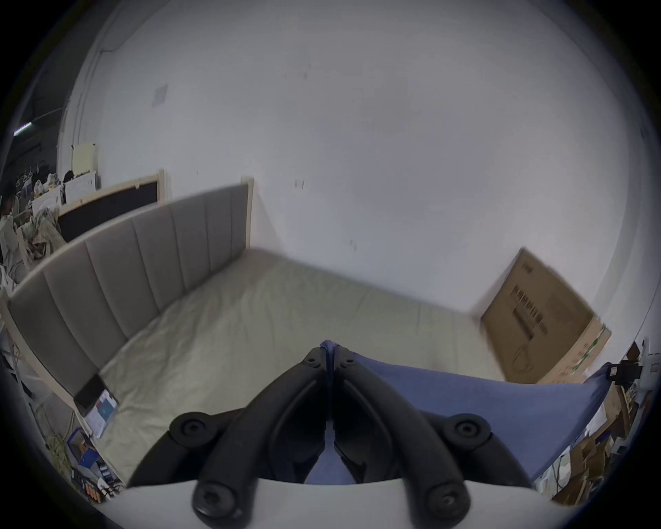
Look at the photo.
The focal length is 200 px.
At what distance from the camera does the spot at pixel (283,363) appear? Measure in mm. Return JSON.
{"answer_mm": 526}

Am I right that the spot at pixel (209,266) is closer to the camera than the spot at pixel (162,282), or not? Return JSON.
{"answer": false}

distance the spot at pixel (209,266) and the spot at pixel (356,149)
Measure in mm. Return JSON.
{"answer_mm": 833}

